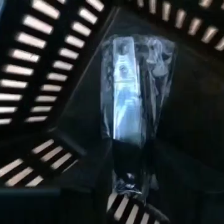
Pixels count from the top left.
**Question:** The slatted black plastic basket @ (8, 93) is to the right of the end effector, true?
(A) Yes
(B) No
**Answer:** B

**Question:** camera view, up or down, to get the fingers pointed at the slatted black plastic basket @ (8, 93)
(A) down
(B) up
**Answer:** B

